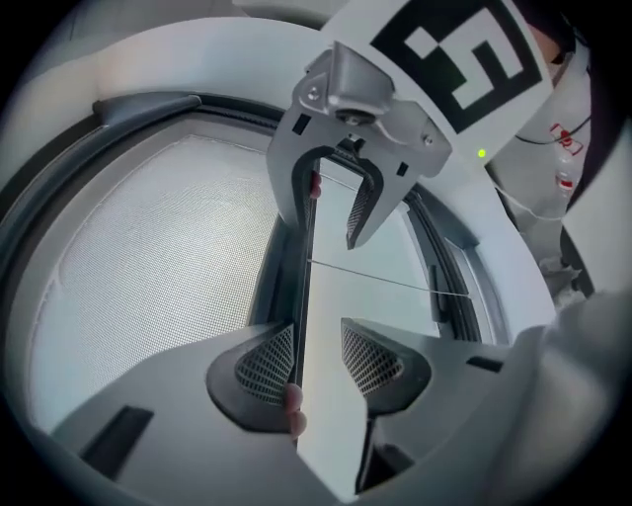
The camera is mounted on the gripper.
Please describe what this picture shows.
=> A wide-angle view shows grey gripper jaws with textured pads in front of a dark-framed window-like opening with a mesh panel on the left, fingertips at a dark vertical edge, and a black-and-white square marker at the upper right.
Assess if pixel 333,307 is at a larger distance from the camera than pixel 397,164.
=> Yes
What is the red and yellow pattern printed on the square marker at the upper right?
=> The pattern is black and white.
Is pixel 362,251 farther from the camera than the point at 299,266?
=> Yes
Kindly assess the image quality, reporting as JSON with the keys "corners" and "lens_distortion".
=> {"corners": "dark", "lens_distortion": "strong, fisheye-like"}
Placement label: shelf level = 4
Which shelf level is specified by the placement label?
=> The specified shelf level is 4.
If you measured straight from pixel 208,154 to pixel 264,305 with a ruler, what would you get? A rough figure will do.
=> 37 centimetres
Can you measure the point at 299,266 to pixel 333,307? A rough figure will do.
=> 10 centimetres
